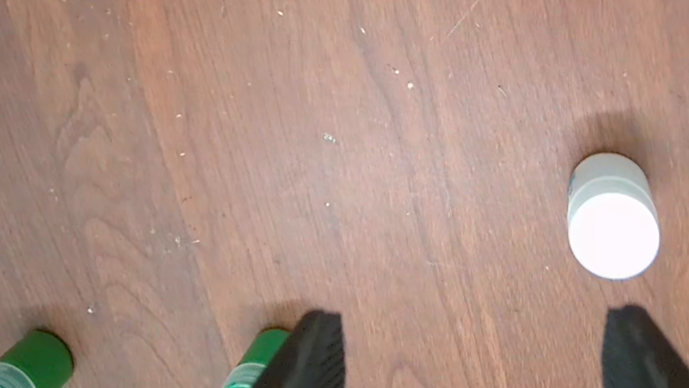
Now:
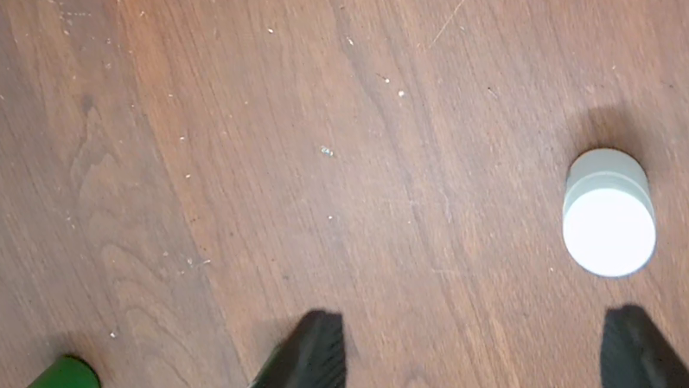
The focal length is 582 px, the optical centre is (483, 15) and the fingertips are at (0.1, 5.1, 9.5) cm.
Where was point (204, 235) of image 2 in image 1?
[195, 214]
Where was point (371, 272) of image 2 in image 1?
[365, 261]
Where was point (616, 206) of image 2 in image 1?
[624, 211]
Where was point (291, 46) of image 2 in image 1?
[301, 30]
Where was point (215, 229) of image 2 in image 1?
[207, 209]
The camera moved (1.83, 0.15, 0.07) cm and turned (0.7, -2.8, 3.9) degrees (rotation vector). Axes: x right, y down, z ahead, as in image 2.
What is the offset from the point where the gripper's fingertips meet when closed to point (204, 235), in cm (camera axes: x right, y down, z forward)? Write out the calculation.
Match in image 1: (195, 214)
Lens distortion: small
Without the rotation = (195, 214) rotated by (-0.7, 2.8, -3.9) degrees = (242, 235)
Shift in x = 242 - 204 = 38 px
Pixels from centre = 242 - 483 = -241 px
Depth = (focal length * move right - pixels from centre * move ahead) / shift = (582 * 1.83 - (-241) * 0.07) / 38 = (1065.06 - (-16.87)) / 38 = 1081.93 / 38 = 28.5 cm
Right of the camera ~ -13.6 cm
Down from the camera ~ 10.0 cm
Offset = (right, down, depth) - fingertips = (-13.6, 10.0, 28.5) - (0.1, 5.1, 9.5) = (-13.7, 4.9, 19.0) cm
Between the fingers? no
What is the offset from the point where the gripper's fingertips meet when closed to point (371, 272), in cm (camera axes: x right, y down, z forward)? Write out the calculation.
Match in image 1: (365, 261)
Lens distortion: small
Without the rotation = (365, 261) rotated by (-0.7, 2.8, -3.9) degrees = (411, 274)
Shift in x = 411 - 371 = 40 px
Pixels from centre = 411 - 483 = -72 px
Depth = (focal length * move right - pixels from centre * move ahead) / shift = (582 * 1.83 - (-72) * 0.07) / 40 = (1065.06 - (-5.04)) / 40 = 1070.1 / 40 = 26.8 cm
Right of the camera ~ -5.2 cm
Down from the camera ~ 11.0 cm
Offset = (right, down, depth) - fingertips = (-5.2, 11.0, 26.8) - (0.1, 5.1, 9.5) = (-5.3, 5.9, 17.3) cm
Between the fingers? no
